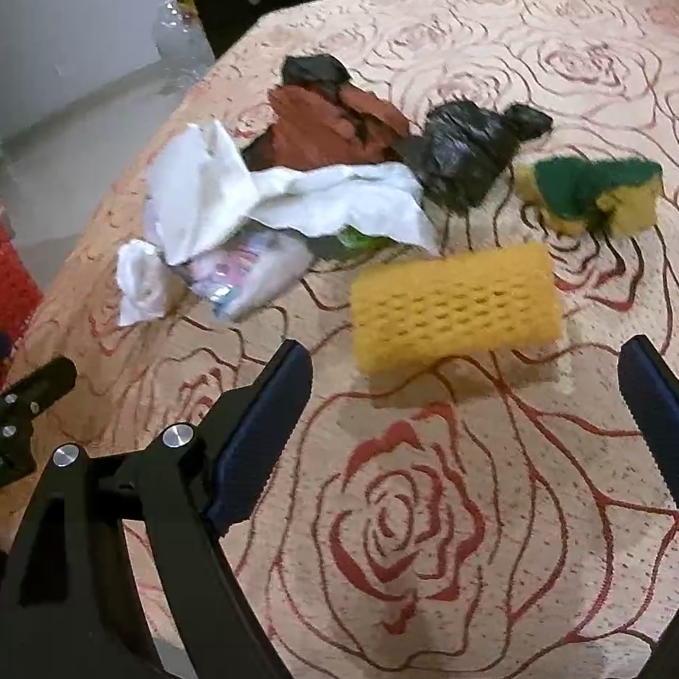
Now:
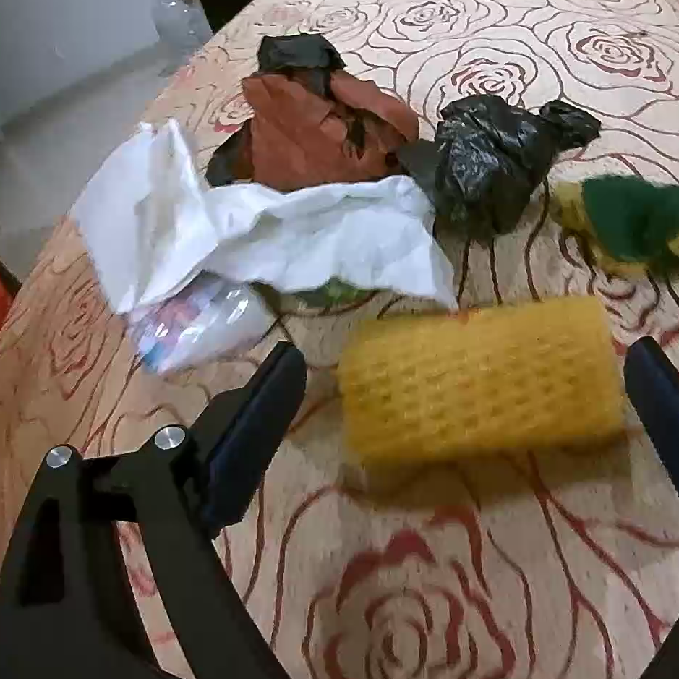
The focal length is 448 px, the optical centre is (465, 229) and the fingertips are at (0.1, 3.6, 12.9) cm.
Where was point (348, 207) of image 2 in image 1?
[354, 183]
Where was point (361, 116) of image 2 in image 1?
[365, 119]
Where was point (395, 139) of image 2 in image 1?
[391, 136]
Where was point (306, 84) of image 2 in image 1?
[321, 93]
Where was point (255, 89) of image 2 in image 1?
[279, 98]
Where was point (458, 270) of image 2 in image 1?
[441, 234]
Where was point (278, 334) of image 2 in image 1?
[299, 285]
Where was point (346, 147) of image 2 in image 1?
[353, 142]
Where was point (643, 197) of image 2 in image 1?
[581, 171]
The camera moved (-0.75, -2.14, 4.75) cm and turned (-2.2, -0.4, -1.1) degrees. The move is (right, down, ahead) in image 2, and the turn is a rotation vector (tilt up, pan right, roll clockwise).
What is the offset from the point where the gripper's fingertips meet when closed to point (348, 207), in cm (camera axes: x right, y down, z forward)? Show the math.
In image 1: (354, 183)
Lens distortion: small
Without the rotation = (354, 183) rotated by (2.2, 0.4, 1.1) degrees = (358, 164)
Parallax in y = 164 - 207 = -43 px
Pixels from centre = 164 - 229 = -65 px
Depth = (focal length · move down - pixels from centre · move ahead) / parallax = (448 · (-2.14) - (-65) · 4.75) / (-43) = (-958.72 - (-308.75)) / (-43) = -649.97 / (-43) = 15.1 cm
Right of the camera ≈ -4.1 cm
Down from the camera ≈ -0.8 cm
From the fingertips = (right, down, depth) - fingertips = (-4.1, -0.8, 15.1) - (0.1, 3.6, 12.9) = (-4.2, -4.4, 2.2) cm
If I closed now, would that point be between the fingertips? no
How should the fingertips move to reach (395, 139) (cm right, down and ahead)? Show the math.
In image 1: (391, 136)
Lens distortion: too large to triangulate
Depth ≈ 18.0 cm
Right of the camera = (x - centre x) · depth / focal length = (395 - 465) · 18.0 / 448 = -2.8 cm
Down from the camera = (y - centre y) · depth / focal length = (139 - 229) · 18.0 / 448 = -3.6 cm
From the fingertips = (right, down, depth) - fingertips = (-2.8, -3.6, 18.0) - (0.1, 3.6, 12.9) = (-2.9, -7.2, 5.1) cm
If I closed now, would that point be between the fingertips? no
